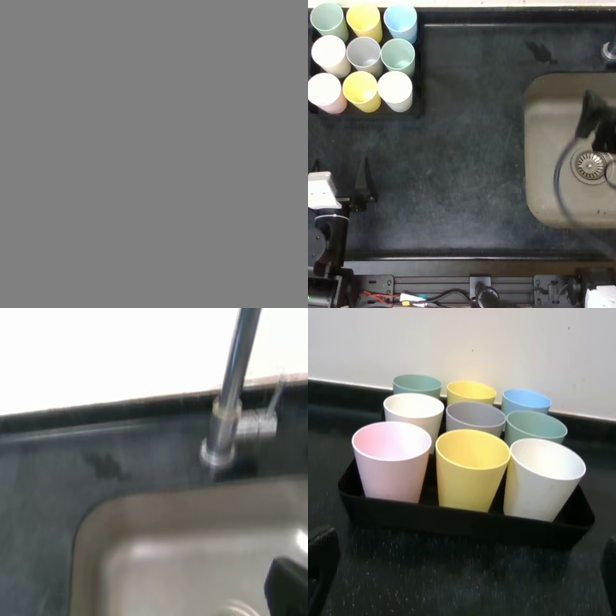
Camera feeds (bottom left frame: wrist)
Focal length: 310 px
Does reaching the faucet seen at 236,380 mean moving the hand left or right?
right
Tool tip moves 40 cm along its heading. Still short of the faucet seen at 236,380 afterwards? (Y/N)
N.
